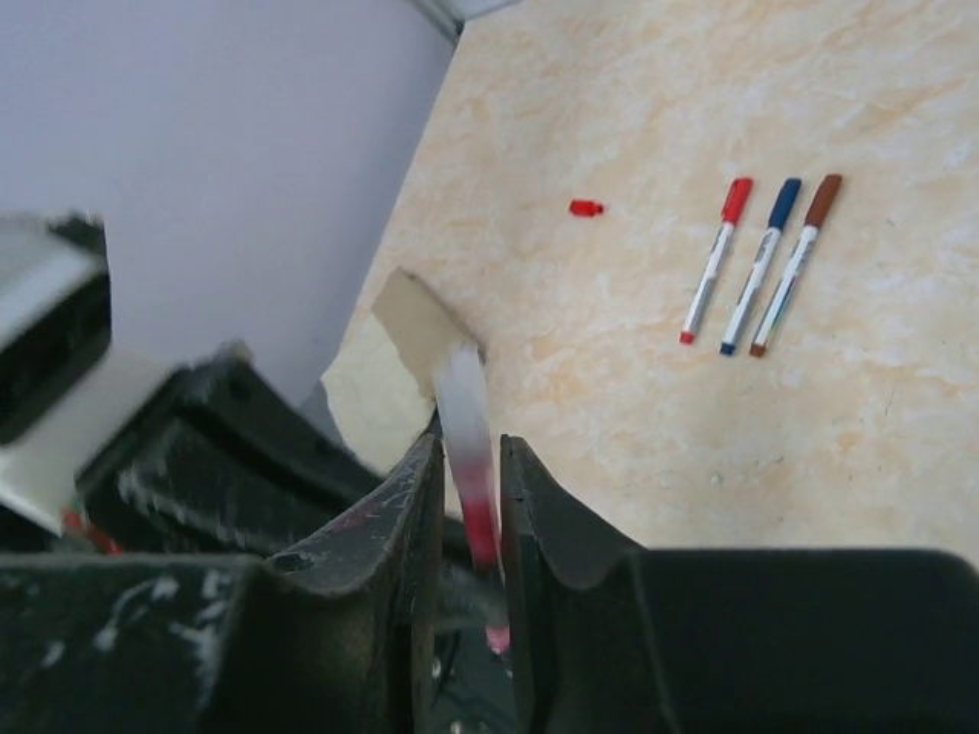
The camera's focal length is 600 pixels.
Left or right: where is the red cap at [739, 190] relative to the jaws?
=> right
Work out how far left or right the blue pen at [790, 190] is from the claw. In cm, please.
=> right: 22.6 cm
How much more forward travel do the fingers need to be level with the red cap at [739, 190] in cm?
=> 32.5 cm
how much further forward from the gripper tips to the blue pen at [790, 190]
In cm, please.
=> 30.2 cm
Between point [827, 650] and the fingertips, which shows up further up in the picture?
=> the fingertips
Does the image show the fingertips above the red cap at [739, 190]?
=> no
